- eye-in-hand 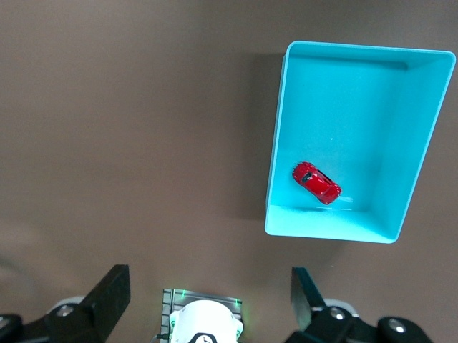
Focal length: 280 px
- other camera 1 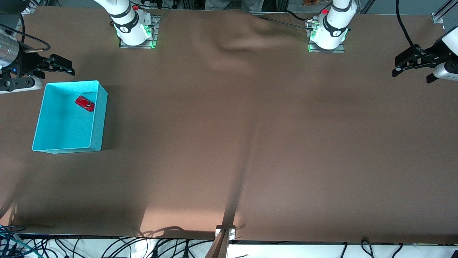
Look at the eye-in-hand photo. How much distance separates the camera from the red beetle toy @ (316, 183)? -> 21 in
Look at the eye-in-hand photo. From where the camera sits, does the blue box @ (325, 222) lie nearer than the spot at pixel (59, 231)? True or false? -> True
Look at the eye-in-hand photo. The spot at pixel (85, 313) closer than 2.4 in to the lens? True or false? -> False
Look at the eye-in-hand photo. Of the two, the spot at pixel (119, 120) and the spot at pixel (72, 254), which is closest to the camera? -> The spot at pixel (119, 120)
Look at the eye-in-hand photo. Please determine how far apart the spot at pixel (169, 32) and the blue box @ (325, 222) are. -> 18 in
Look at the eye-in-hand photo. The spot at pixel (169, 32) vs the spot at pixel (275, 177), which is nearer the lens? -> The spot at pixel (169, 32)
